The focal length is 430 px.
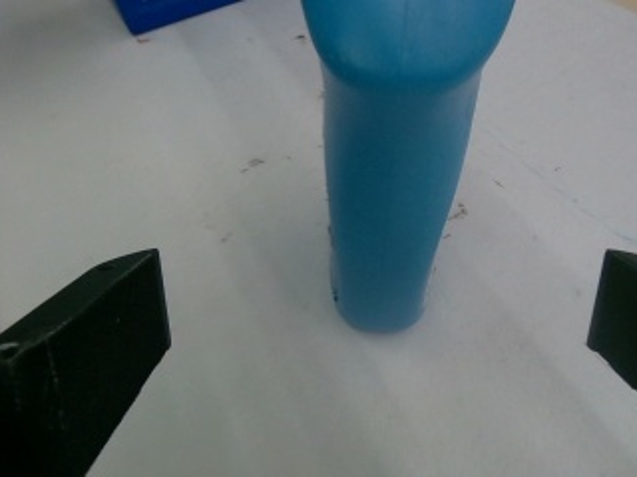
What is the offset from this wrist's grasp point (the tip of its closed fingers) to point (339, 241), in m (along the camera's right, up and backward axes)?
(-0.006, 0.005, -0.044)

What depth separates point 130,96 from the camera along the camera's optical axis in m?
0.330

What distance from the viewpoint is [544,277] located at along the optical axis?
8.49 inches

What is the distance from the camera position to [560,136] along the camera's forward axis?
0.890ft

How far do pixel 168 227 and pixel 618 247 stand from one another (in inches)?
9.77

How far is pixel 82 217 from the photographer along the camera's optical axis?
0.866 ft

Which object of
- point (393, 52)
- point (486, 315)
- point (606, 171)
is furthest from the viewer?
point (606, 171)

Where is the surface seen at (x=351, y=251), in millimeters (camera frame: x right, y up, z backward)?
(12, -5, -155)

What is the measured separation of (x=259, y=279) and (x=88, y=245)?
0.104 metres

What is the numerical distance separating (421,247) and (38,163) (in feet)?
0.886

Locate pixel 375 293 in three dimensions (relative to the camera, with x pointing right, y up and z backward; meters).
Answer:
(0.023, -0.022, -0.172)

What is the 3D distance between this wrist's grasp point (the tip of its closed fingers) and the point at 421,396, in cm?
10.4

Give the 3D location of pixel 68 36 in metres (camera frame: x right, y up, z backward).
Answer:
(-0.219, 0.177, -0.387)

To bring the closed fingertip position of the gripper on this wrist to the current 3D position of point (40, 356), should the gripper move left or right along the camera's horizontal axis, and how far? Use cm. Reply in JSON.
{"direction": "left", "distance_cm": 5.2}

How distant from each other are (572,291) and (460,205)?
0.241 ft

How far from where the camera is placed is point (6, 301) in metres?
0.234

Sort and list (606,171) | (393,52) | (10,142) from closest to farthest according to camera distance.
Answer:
(393,52) < (606,171) < (10,142)

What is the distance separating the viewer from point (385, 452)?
0.581 feet

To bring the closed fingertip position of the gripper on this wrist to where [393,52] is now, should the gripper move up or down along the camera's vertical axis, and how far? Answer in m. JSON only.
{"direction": "up", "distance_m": 0.045}

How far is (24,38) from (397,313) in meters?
0.412

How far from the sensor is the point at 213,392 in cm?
19.8

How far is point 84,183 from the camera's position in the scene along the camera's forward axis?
0.280m

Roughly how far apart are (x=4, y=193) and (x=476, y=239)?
0.951 ft

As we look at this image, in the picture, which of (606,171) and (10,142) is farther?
(10,142)

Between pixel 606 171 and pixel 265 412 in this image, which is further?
pixel 606 171

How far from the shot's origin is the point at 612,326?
8.5cm

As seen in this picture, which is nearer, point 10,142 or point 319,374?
point 319,374
